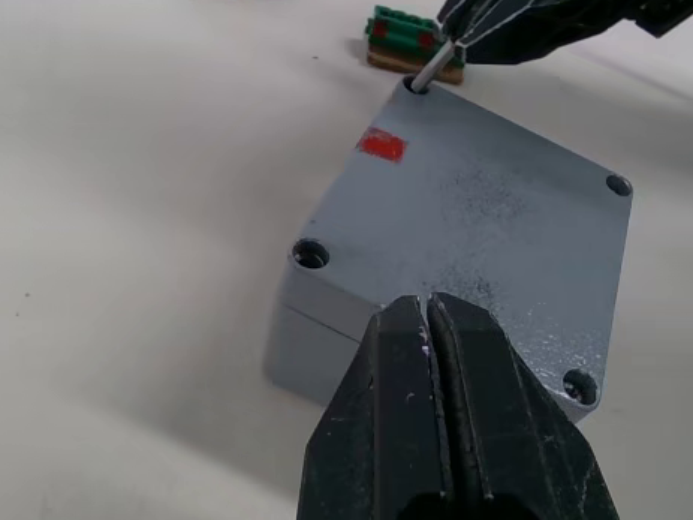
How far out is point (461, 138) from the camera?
0.507 feet

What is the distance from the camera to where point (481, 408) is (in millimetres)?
64

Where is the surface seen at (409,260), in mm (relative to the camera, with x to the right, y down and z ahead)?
(14, 0, 129)

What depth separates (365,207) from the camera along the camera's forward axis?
135 millimetres

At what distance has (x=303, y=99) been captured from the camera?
8.99 inches

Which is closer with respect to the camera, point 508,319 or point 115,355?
point 508,319

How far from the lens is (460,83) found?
0.258m

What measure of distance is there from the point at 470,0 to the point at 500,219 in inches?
2.17

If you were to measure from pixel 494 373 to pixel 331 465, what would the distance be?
22 mm

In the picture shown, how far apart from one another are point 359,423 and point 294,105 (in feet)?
0.583

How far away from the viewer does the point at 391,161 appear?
0.144m

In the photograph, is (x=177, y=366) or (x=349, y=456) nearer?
(x=349, y=456)

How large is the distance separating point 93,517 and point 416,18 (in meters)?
0.217

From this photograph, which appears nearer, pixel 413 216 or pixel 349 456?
pixel 349 456

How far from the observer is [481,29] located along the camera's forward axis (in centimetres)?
14.4

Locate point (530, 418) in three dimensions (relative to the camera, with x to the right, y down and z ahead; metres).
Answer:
(0.020, 0.018, 0.064)

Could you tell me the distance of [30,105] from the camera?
0.194 metres
